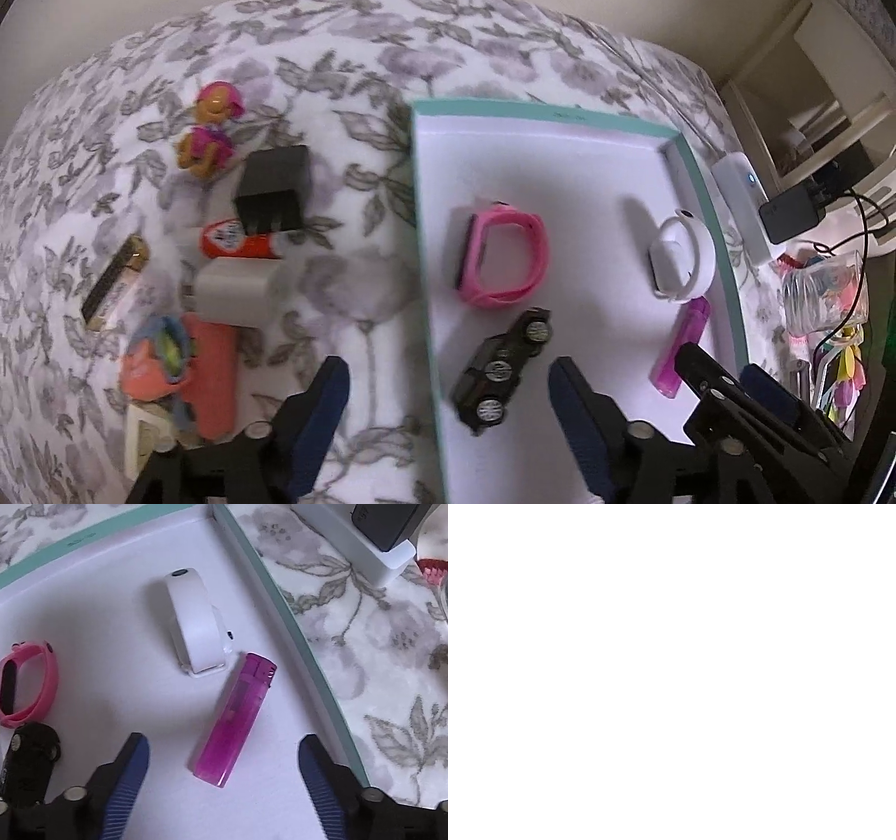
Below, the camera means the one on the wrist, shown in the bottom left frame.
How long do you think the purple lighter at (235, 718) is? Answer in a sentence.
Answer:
It measures roughly 7.8 cm.
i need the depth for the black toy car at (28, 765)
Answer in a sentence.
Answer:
Its depth is about 13.6 cm.
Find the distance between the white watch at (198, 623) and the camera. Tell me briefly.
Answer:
Looks like 14.0 cm.
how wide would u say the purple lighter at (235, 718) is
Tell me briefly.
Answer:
Looks like 1.8 cm.
